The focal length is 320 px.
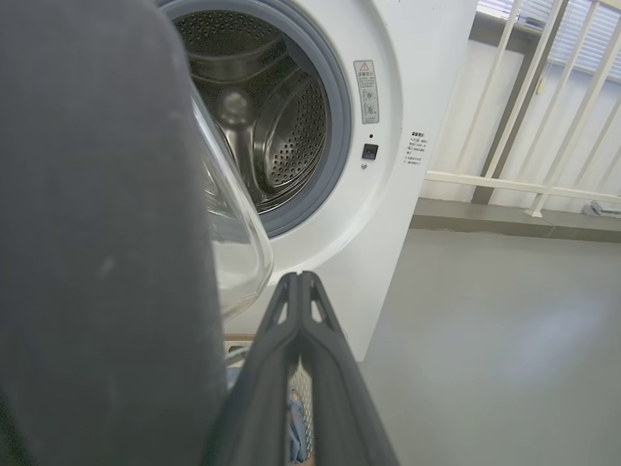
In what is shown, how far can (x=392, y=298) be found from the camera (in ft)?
2.94

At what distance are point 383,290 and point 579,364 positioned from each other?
61.7 cm

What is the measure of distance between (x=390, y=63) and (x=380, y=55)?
0.02 metres

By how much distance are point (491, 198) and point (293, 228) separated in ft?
4.77

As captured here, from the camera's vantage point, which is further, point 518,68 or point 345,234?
point 518,68

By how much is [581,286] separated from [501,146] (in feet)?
2.10

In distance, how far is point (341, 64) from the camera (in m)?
0.40

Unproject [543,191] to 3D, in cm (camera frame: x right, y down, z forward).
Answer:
(109.5, -19.5, 148.0)

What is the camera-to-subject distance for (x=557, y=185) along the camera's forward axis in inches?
58.69

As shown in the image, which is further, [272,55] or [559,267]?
[559,267]

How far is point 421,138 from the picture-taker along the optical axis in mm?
448

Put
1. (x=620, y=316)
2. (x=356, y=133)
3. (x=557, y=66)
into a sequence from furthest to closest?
1. (x=557, y=66)
2. (x=620, y=316)
3. (x=356, y=133)

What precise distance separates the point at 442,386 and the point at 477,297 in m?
0.41

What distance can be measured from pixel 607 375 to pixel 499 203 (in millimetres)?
1011

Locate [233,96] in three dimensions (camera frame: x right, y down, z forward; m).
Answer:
(-0.154, -0.274, 0.635)

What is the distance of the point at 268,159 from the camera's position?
28.57 inches

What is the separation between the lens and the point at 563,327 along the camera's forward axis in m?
0.90

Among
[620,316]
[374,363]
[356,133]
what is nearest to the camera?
[356,133]

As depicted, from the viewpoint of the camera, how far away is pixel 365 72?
407 mm

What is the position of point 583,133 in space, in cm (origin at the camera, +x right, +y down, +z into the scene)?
(120.0, -43.6, 135.9)

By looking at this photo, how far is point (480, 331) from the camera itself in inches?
32.78

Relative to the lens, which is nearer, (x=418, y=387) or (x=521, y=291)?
(x=418, y=387)

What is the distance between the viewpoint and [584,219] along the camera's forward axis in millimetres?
1595
